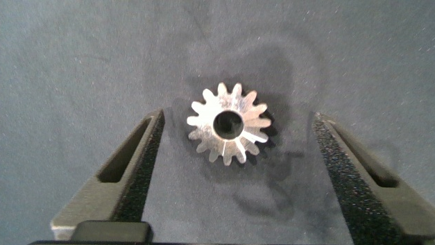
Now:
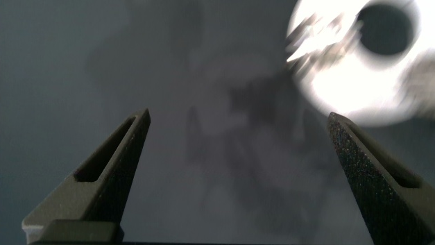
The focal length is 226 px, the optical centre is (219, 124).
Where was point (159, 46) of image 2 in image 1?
out of view
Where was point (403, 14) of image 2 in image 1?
out of view
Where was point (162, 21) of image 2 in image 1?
out of view
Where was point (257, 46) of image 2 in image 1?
out of view
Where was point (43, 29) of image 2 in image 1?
out of view
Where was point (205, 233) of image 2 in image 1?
[245, 197]
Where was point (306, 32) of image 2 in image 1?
out of view
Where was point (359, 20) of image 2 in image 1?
out of view
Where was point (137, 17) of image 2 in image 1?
out of view
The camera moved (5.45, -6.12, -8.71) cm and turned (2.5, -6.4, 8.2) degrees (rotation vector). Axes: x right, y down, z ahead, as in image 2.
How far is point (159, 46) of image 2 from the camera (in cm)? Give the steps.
Match in image 1: out of view, so can't triangulate
Depth ≈ 20.5 cm
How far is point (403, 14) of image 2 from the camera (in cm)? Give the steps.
Match in image 1: out of view, so can't triangulate
Depth ≈ 17.7 cm
